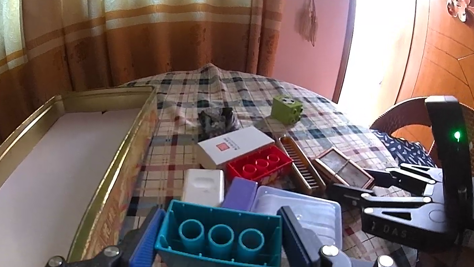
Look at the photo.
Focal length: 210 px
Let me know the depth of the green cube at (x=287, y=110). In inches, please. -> The green cube at (x=287, y=110) sits about 11.7 inches away.
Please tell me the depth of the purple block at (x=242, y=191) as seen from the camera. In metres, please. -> Around 0.153 metres.
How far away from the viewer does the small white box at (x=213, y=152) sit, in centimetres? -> It's roughly 20.9 centimetres from the lens.
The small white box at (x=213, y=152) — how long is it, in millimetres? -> 85 millimetres end to end.
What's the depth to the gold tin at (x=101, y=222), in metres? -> Approximately 0.117 metres.
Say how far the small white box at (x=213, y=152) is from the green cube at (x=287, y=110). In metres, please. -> Best guess: 0.153 metres.
